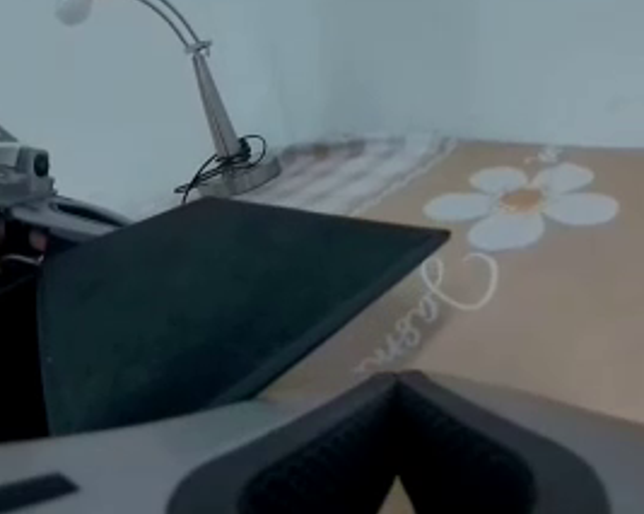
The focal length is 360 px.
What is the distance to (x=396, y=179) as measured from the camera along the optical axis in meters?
0.439

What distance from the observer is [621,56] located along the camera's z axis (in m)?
0.276

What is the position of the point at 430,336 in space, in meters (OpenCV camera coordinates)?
(0.060, 0.046, 0.198)

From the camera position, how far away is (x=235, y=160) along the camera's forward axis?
619 mm

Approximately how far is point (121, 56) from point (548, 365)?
87.8 centimetres

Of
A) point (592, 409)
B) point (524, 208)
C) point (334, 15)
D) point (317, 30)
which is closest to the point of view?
point (592, 409)

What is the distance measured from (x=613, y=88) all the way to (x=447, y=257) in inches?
12.10

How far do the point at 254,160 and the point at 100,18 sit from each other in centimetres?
47.1

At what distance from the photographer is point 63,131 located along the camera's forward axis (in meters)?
0.641

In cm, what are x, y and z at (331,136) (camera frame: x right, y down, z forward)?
(1.4, -23.1, 67.3)

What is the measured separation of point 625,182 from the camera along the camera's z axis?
0.837ft

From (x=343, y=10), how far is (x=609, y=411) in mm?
629

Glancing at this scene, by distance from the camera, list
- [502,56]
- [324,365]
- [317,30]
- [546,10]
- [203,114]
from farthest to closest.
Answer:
[203,114], [317,30], [502,56], [546,10], [324,365]

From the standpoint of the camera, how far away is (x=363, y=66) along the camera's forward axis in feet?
1.803

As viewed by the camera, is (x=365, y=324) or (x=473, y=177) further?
(x=473, y=177)

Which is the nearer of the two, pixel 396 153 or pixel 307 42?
pixel 396 153

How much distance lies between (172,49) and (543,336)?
0.876m

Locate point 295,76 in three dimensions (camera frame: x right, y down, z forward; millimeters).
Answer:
(-64, -364, 683)

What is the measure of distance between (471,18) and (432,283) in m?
0.376

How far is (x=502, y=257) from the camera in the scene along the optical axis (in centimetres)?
23.5

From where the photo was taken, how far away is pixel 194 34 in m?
0.516

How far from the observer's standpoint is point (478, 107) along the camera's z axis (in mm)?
443
